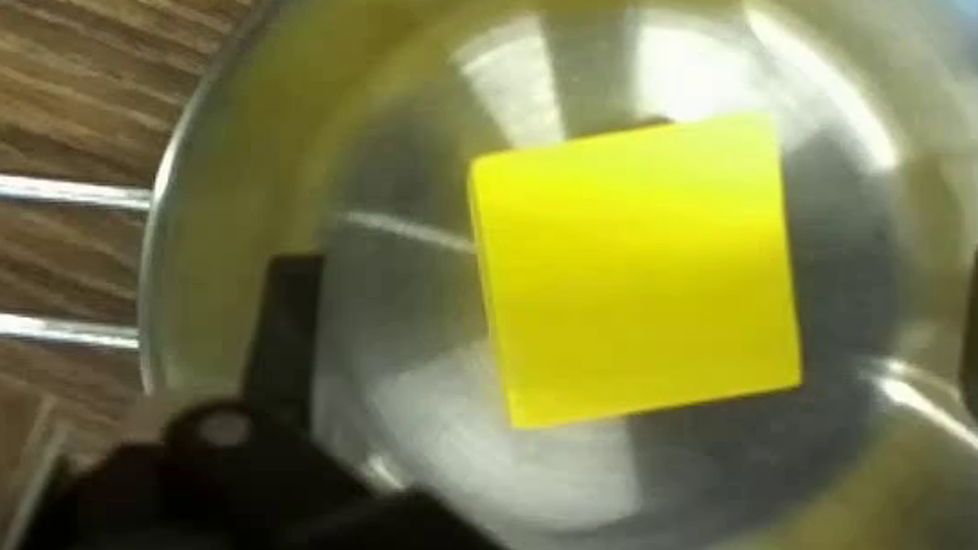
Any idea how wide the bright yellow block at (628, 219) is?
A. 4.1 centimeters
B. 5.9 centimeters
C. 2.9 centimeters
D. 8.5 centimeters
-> A. 4.1 centimeters
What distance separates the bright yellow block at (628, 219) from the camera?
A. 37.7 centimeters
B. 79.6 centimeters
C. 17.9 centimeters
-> C. 17.9 centimeters
